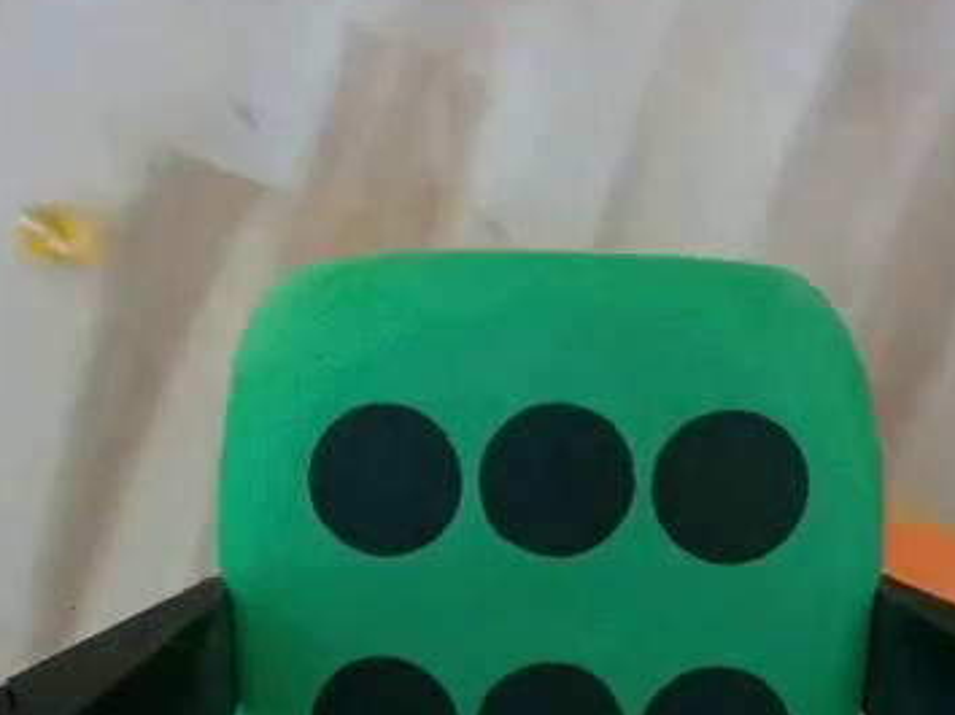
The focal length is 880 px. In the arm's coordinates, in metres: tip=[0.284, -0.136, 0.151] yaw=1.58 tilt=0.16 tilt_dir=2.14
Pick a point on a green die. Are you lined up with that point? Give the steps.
Green die: at (546, 584)
Spot straight below the gripper: (552, 608)
Gap right in the picture ≈ -0.004 m
Gap up in the picture ≈ 0.008 m
Picture right, in the arm's axes = (cos(yaw), sin(yaw)) = (cos(1.58), sin(1.58)) = (-0.009, 1.000)
Picture up, in the arm's axes = (-sin(yaw), cos(yaw)) = (-1.000, -0.009)
Move = gap right × picture right + gap up × picture up = -0.004 × (-0.009, 1.000) + 0.008 × (-1.000, -0.009) = (-0.008, -0.004) m
New position = tip + move = (0.284, -0.136) + (-0.008, -0.004) = (0.276, -0.140) m
Distance to move = √((-0.008)² + (-0.004)²) = 0.009 m
Lined up (within 0.02 m)? 0.009 < 0.02, so yes
